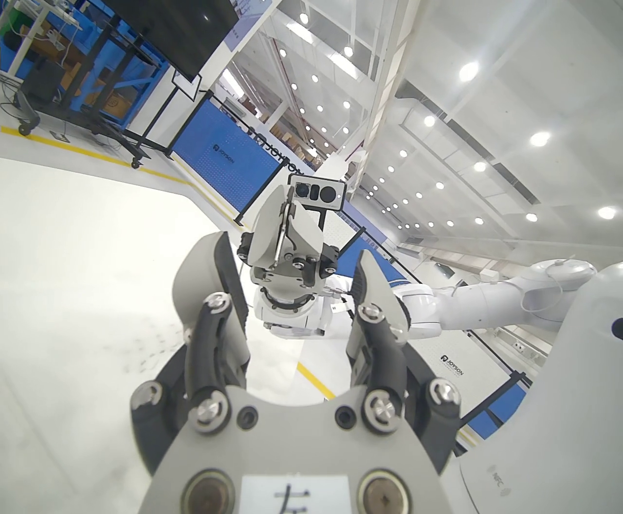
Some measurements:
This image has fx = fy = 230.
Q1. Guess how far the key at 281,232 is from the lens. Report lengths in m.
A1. about 0.191 m

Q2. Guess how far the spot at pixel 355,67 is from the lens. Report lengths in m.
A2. about 4.880 m

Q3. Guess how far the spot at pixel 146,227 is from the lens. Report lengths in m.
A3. about 0.485 m

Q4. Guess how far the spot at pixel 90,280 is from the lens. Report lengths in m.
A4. about 0.301 m

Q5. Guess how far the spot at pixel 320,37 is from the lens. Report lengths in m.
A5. about 4.857 m

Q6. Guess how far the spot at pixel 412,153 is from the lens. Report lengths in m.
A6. about 6.017 m

